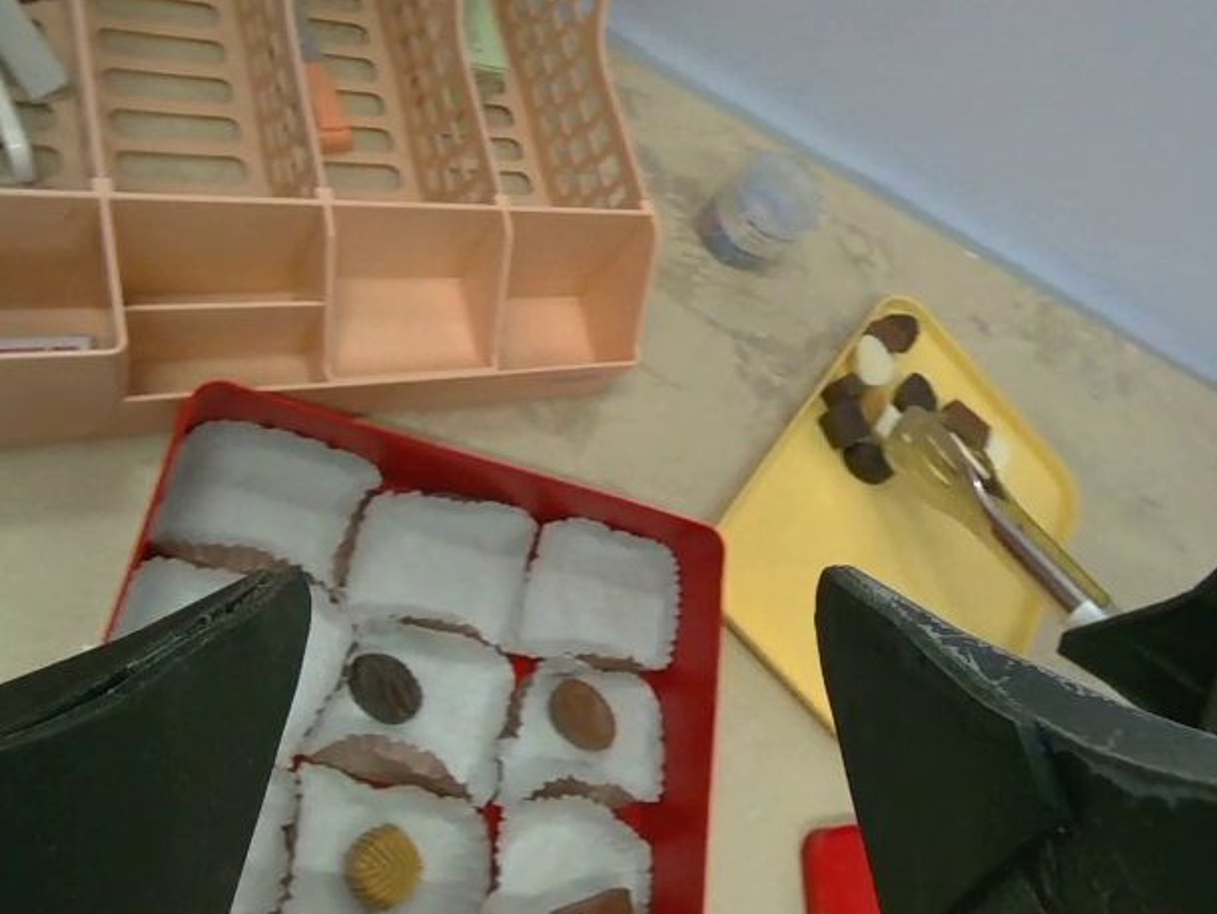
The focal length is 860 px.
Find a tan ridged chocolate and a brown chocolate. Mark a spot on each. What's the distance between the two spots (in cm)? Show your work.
Tan ridged chocolate: pixel (382, 863), depth ≈ 33.8 cm
Brown chocolate: pixel (382, 679), depth ≈ 36.6 cm
Gap in the image plane ≈ 6.6 cm
Depth gap = 36.6 − 33.8 = 2.8 cm
Straight-line distance = √(gap in the image plane² + depth gap²) = √(6.6² + 2.8²) = 7.2 cm
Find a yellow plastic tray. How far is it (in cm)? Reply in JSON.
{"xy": [811, 519], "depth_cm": 52.5}
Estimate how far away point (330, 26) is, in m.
0.481
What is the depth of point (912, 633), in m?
0.107
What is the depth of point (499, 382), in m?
0.423
